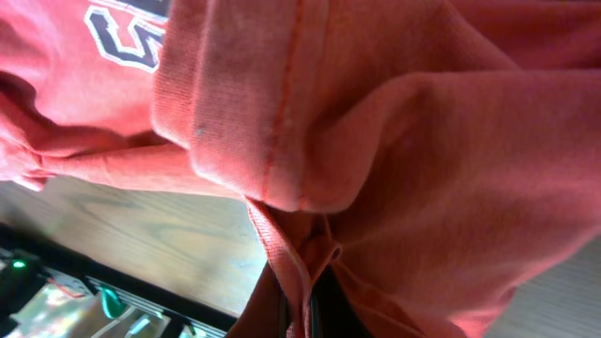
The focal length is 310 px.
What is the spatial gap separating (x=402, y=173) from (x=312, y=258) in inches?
1.94

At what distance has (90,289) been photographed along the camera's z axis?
46.0 cm

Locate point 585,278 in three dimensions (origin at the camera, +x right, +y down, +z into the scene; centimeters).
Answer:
(16.5, 6.4, 17.4)

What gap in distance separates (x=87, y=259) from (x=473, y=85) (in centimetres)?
53.6

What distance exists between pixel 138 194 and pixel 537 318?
327 mm

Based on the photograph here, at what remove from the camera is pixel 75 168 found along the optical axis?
0.19m

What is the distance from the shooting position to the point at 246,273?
12.18 inches

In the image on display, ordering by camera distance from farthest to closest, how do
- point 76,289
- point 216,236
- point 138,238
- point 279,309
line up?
point 76,289 → point 138,238 → point 216,236 → point 279,309

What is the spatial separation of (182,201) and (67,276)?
0.33 meters

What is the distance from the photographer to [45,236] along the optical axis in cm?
43.9

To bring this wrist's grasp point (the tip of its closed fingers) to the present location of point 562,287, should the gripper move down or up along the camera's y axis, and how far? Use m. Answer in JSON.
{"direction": "down", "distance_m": 0.039}

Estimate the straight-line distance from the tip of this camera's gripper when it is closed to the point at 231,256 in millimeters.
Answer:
217

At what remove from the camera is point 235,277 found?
32.6cm

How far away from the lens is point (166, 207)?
27.0 centimetres

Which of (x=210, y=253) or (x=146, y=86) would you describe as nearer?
(x=146, y=86)

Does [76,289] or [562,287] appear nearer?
[562,287]

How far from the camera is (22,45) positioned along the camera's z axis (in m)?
0.16

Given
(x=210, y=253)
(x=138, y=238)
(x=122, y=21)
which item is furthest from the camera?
(x=138, y=238)

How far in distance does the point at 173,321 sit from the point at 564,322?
0.44 meters

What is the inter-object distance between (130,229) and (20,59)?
208 millimetres

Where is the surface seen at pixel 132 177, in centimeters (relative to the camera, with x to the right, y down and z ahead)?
(-9.5, 0.6, 17.5)

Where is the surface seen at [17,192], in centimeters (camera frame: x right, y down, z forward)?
(-33.1, 2.9, 35.6)

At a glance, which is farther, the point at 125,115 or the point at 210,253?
the point at 210,253

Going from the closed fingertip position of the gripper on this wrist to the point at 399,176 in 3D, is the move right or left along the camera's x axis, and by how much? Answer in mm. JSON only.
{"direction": "right", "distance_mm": 38}

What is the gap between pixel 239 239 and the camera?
0.879ft

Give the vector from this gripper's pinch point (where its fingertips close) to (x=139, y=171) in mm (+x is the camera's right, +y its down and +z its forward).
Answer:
(-88, -33, 75)

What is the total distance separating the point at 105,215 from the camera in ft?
1.06
